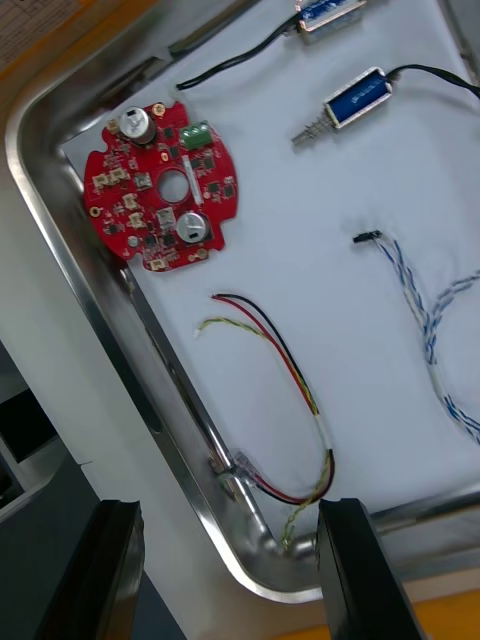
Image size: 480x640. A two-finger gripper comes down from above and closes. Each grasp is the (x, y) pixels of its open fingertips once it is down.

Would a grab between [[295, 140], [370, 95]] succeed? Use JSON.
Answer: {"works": false, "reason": "finger_hits_object"}

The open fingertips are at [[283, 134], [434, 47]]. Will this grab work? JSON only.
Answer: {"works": true}

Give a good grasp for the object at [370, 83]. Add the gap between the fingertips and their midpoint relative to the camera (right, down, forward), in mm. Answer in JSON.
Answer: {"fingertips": [[335, 60], [373, 139]], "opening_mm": 44, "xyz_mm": [63, -112, 200]}

